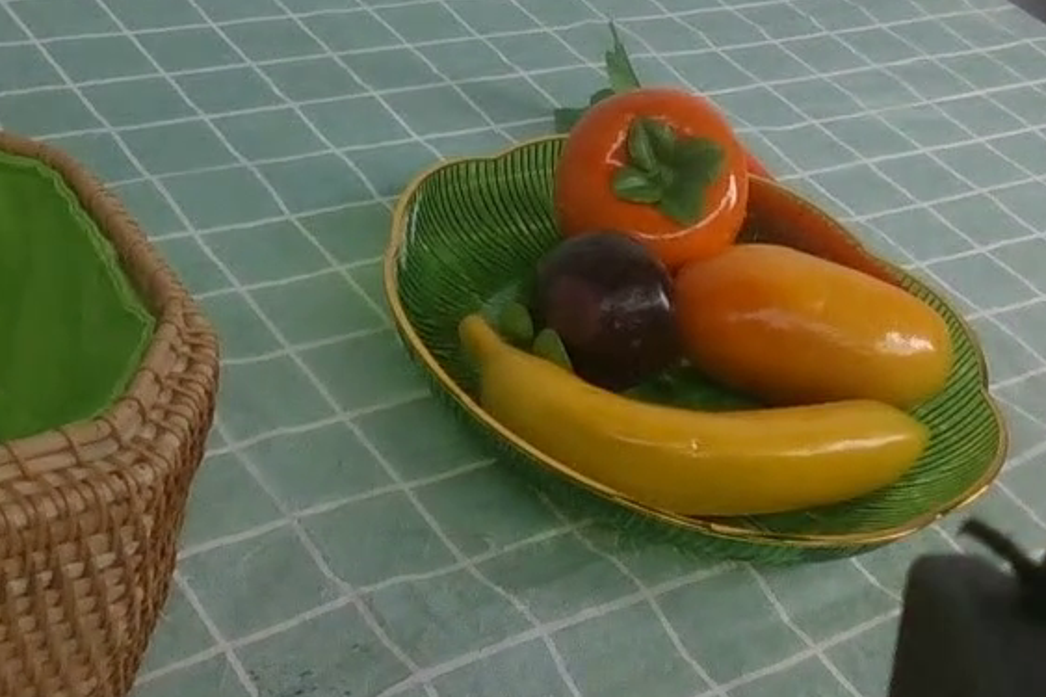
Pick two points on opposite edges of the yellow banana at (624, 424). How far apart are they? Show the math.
True size ≈ 15.7 cm
Edges: (478, 393), (890, 482)
Size in pixels = √((890 − 478)² + (482 − 393)²) = 422 px
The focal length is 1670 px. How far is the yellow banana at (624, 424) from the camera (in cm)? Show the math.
Distance from the camera = focal length × true size ÷ size in pixels = 1670 × 15.7 ÷ 422 = 62.1 cm
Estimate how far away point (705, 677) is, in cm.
58.6
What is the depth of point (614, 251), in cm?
65.8
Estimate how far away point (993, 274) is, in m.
0.882
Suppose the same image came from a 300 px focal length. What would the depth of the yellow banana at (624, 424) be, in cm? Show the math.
Distance from the camera = focal length × true size ÷ size in pixels = 300 × 15.7 ÷ 422 = 11.2 cm
